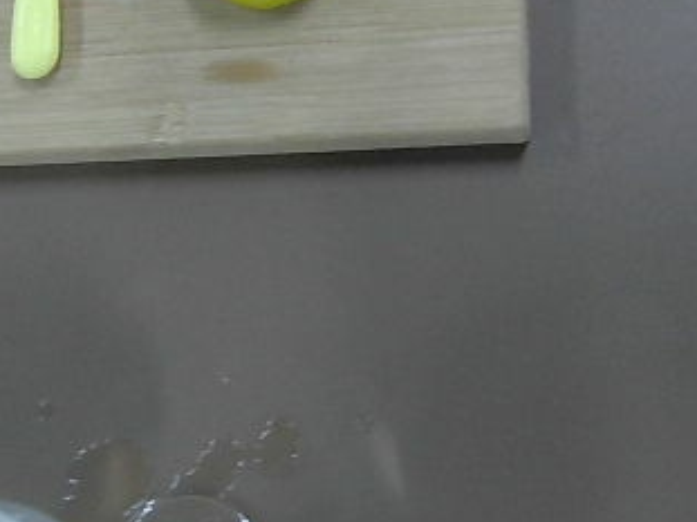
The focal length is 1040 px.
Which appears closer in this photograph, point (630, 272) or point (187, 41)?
point (630, 272)

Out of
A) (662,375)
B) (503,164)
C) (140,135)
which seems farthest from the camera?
(140,135)

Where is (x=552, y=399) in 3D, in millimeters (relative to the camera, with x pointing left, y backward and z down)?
(-75, -382, 51)

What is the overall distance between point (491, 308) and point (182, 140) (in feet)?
0.463

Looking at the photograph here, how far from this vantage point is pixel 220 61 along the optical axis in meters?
0.423

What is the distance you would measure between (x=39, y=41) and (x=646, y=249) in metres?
0.261

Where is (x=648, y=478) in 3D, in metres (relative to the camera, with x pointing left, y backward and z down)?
(-0.106, -0.369, 0.077)

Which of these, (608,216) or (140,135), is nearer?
(608,216)

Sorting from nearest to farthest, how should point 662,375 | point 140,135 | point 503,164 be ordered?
point 662,375 < point 503,164 < point 140,135

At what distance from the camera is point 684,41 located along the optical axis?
1.275ft

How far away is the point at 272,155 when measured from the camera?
42.8cm

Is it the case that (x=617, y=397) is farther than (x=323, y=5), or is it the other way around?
(x=323, y=5)

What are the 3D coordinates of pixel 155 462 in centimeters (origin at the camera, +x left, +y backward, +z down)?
(7.4, -42.1, 7.7)

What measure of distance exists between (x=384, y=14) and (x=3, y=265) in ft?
0.630

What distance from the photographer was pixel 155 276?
1.423 ft

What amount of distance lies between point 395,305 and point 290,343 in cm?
4.4

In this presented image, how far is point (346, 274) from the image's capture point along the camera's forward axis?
412 mm

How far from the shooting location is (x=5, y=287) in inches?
17.78

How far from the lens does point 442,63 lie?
39.8cm

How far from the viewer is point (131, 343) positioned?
43.2cm

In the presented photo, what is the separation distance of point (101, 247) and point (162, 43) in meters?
0.088

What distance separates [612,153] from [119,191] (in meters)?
0.205

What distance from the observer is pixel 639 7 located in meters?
0.395
